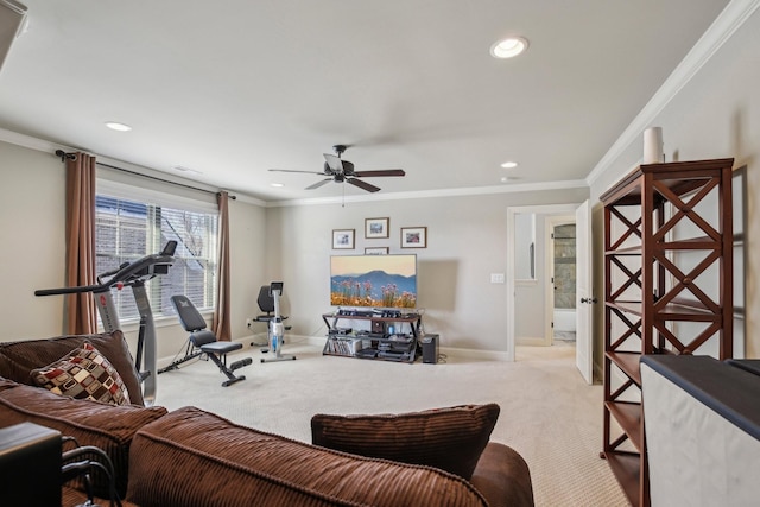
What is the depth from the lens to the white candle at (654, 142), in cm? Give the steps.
Opposite edges: (652, 126), (653, 163)
Actual size across the line of sight ≈ 20.0 cm
Size in pixels = sqrt((653 - 652)^2 + (163 - 126)^2) = 37 px
Focal length ≈ 350 px
Distance from the camera = focal length * actual size / size in pixels = 350 * 20.0 / 37 = 189.2 cm
